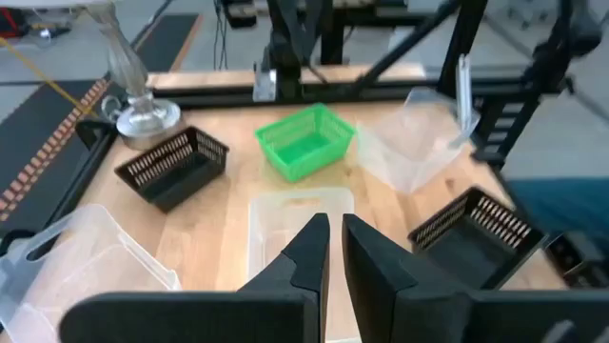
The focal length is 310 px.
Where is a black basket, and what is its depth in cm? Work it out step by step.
Pixel: (166, 174)
Opposite edges: (138, 193), (214, 139)
Size in the image = √((214 - 138)² + (193 - 139)²) = 93 px
Physical size ≈ 15.8 cm
Distance from the camera = focal length · physical size / size in the image = 310 · 15.8 / 93 = 52.7 cm
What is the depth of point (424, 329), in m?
0.047
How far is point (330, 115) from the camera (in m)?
0.594
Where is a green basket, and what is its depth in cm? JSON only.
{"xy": [303, 141], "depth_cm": 62.2}
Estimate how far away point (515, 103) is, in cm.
73.5
